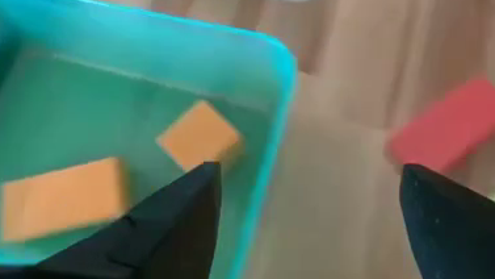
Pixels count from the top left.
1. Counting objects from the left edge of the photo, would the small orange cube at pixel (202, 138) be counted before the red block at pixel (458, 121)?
yes
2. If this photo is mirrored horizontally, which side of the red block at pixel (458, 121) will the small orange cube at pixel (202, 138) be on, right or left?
right
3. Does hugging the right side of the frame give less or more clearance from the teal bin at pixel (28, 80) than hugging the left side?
more
